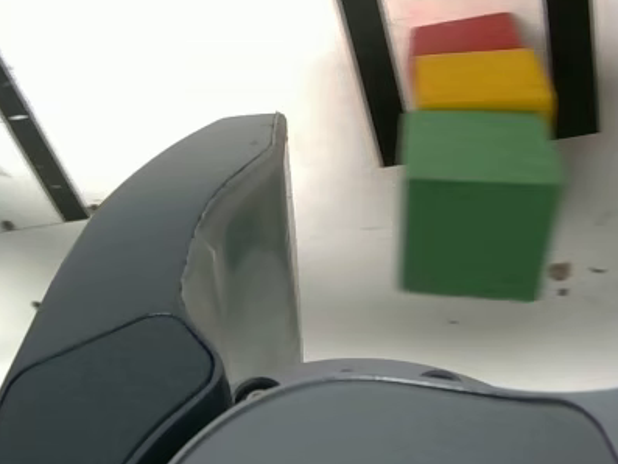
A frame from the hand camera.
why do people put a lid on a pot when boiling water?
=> the lid keeps heat in so the water boils faster.
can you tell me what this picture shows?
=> a dark grey gripper is near a row of green, yellow and red blocks on a white surface with black stripes.
What depth does the camera see the red cube seen at (463, 35) at (m)?
=> About 0.233 metres.
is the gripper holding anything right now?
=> no, the gripper doesn't appear to be holding anything.
Check which of the spot at (81, 19) and the spot at (86, 410) is farther from the camera.
=> The spot at (81, 19).
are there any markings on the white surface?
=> yes, it has black stripes and a few small dark specks on it.
Work out whether the spot at (586, 329) or the yellow cube seen at (483, 81) is the more distant one.
=> The spot at (586, 329).
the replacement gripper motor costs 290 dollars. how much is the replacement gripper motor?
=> 290 dollars
